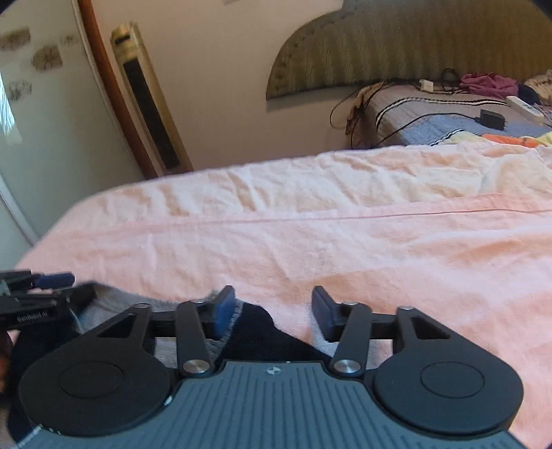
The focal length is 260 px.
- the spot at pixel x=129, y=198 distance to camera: 42.5 centimetres
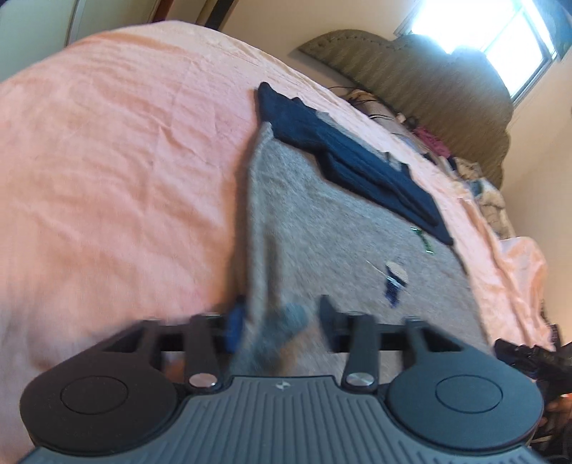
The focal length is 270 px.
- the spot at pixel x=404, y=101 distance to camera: 130.0 centimetres
